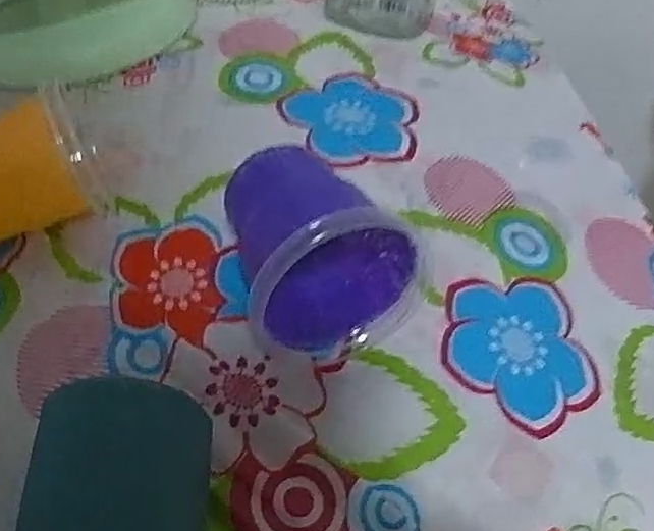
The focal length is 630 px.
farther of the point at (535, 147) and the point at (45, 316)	point at (535, 147)
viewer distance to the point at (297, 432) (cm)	24.9
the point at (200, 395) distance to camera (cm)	25.7
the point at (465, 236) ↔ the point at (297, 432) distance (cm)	14.3
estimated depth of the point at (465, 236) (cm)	32.8
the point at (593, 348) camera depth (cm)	29.3
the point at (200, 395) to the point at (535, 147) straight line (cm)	26.4
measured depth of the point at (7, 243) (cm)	30.4
